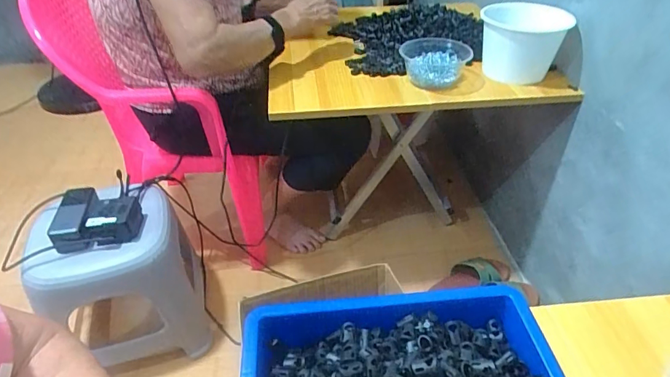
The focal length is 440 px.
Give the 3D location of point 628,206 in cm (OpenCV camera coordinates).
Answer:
(49.1, 3.1, 73.0)

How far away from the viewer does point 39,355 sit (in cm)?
29.4

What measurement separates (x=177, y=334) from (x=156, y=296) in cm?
9.6

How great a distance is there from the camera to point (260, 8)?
1.121 meters

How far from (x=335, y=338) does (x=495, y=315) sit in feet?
0.488

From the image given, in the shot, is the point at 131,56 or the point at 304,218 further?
the point at 304,218

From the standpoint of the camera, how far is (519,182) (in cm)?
112.0

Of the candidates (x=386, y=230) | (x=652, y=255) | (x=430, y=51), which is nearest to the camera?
(x=652, y=255)

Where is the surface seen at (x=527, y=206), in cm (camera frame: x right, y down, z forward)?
(48.9, 4.7, 111.1)

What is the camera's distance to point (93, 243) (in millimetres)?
804

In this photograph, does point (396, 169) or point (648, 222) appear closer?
point (648, 222)

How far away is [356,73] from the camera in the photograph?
91.0 cm

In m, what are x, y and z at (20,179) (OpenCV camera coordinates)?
(-1.169, -0.034, 1.624)

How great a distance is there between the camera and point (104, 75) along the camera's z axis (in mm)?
1260

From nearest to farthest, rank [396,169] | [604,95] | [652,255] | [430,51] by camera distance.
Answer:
1. [652,255]
2. [604,95]
3. [430,51]
4. [396,169]

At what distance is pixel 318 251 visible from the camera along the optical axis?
1.210 m

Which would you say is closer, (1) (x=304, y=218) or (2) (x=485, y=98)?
(2) (x=485, y=98)

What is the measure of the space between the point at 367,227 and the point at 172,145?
607 mm

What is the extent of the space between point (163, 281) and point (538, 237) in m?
0.873

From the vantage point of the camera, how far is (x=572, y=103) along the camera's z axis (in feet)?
2.752

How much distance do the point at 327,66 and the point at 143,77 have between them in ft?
1.252

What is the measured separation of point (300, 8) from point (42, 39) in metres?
0.479

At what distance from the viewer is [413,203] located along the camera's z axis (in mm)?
1254
